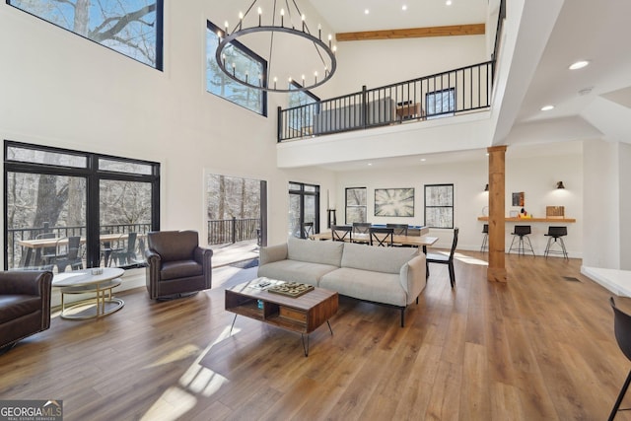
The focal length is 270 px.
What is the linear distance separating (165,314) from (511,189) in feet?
28.5

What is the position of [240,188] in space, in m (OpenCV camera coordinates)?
(-2.76, -0.79, 9.92)

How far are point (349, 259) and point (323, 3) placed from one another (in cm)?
805

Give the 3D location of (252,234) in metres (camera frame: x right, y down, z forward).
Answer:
(-2.25, 0.85, 9.75)

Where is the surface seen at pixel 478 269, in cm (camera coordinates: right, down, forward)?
(343, 124, 569)

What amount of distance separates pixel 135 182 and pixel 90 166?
2.13ft

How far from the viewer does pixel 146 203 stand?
4.62 m

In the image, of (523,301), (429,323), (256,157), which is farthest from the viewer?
(256,157)

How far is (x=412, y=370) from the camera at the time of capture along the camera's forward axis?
2215mm

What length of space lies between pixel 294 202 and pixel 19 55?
240 inches

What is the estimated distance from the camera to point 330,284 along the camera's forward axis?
3.45 m

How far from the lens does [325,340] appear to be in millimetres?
2697

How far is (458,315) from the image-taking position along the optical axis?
335 cm

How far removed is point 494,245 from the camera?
4891 millimetres

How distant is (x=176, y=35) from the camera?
4.90 metres

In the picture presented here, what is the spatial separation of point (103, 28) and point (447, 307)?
251 inches

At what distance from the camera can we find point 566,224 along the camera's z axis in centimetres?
701

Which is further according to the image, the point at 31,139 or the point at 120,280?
the point at 120,280

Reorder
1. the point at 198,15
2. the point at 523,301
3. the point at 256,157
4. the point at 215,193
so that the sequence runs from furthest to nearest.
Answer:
the point at 215,193 → the point at 256,157 → the point at 198,15 → the point at 523,301

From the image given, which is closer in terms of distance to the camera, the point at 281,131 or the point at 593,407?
the point at 593,407

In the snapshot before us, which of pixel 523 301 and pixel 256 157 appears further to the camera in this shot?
pixel 256 157

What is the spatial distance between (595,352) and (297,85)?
318 inches

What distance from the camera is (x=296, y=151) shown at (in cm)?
702
